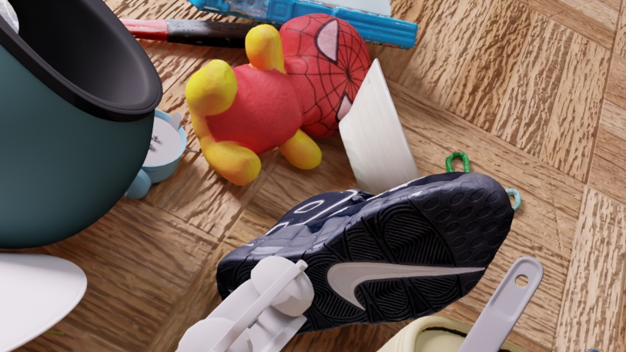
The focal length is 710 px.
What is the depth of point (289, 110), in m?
0.656
